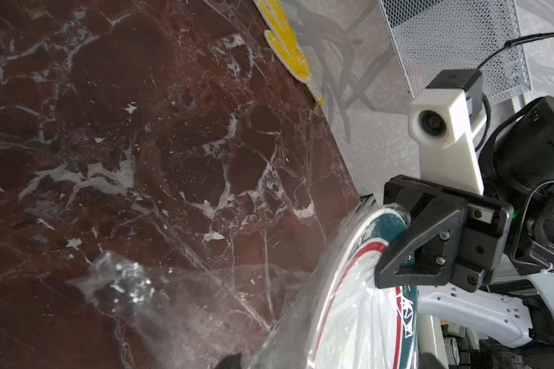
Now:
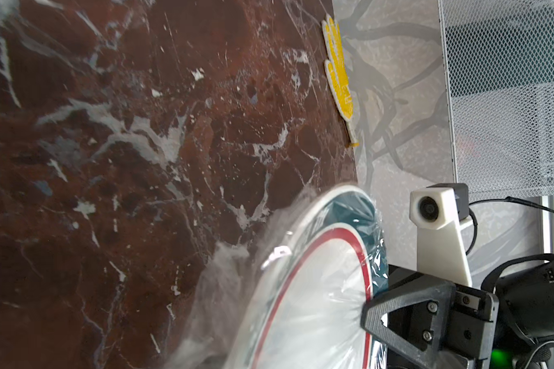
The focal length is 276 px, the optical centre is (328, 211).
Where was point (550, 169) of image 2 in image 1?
[514, 68]
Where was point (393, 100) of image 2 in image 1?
[348, 43]
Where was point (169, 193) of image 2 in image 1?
[136, 211]
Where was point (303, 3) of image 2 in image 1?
out of view
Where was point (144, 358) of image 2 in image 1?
[154, 329]
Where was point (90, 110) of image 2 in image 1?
[52, 173]
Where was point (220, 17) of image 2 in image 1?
[136, 46]
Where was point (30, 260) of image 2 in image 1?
[49, 286]
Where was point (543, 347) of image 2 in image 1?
moved
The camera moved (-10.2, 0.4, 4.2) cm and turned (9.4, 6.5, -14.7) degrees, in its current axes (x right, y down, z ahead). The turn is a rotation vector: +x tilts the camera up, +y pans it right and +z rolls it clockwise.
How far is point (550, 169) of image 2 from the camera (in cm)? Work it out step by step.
Same point in image 1: (514, 68)
Lens distortion: small, but non-square pixels can throw off triangulation
Depth ≈ 52.1 cm
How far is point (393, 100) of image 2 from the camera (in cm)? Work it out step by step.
Same point in image 1: (348, 43)
Lens distortion: small, but non-square pixels can throw off triangulation
Depth ≈ 63.6 cm
